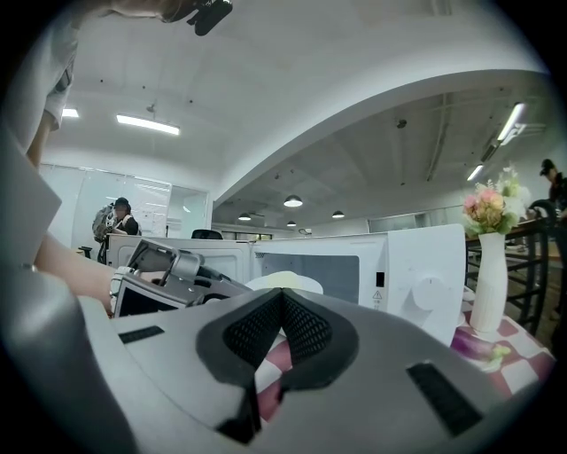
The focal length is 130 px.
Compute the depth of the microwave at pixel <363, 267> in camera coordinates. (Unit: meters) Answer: 0.182
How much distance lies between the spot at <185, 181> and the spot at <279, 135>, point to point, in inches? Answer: 102.1
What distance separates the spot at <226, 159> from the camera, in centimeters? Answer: 290.2
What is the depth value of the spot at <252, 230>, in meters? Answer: 5.637
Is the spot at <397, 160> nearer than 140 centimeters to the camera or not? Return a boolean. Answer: false
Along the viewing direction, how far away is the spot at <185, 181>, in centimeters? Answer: 270.0
